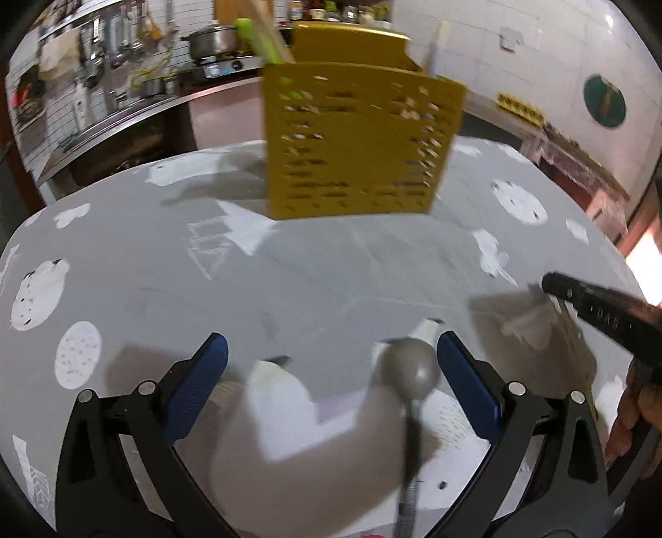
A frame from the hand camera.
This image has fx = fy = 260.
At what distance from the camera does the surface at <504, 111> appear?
85.9 centimeters
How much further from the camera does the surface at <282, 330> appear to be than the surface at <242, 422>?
3.8 centimeters
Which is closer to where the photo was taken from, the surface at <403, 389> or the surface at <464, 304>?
the surface at <403, 389>
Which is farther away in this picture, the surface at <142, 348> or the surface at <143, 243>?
the surface at <143, 243>
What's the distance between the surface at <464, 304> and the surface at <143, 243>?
26.8 centimeters
